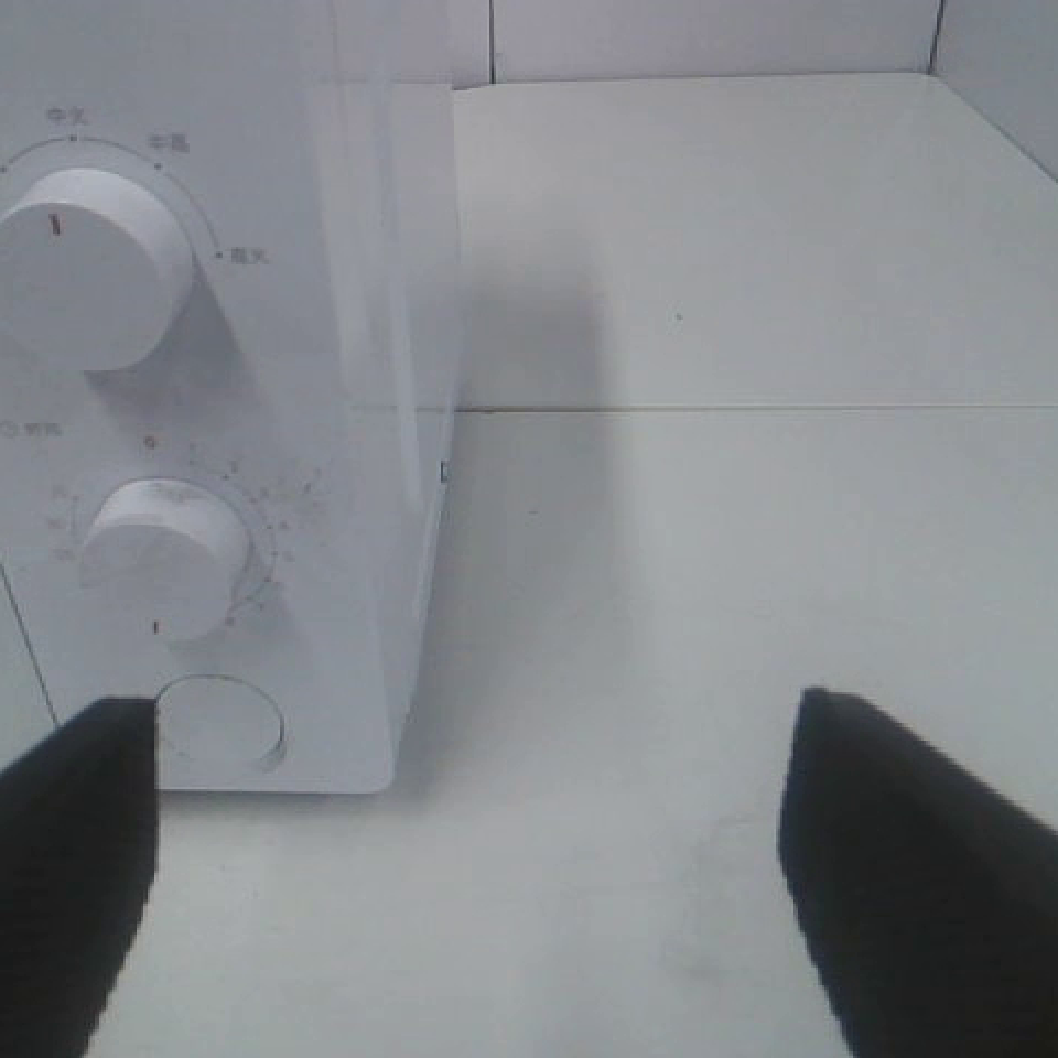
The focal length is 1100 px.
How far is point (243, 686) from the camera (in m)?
0.293
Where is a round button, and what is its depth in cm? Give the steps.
Pixel: (87, 254)
Edges: (19, 341), (159, 200)
Apparent size = √((159 − 19)² + (341 − 200)²) = 199 px
Real size ≈ 4.0 cm
Depth = focal length × real size / apparent size = 1100 × 4.0 / 199 = 22.1 cm
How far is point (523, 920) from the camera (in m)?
0.298
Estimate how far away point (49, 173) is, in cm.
21.9
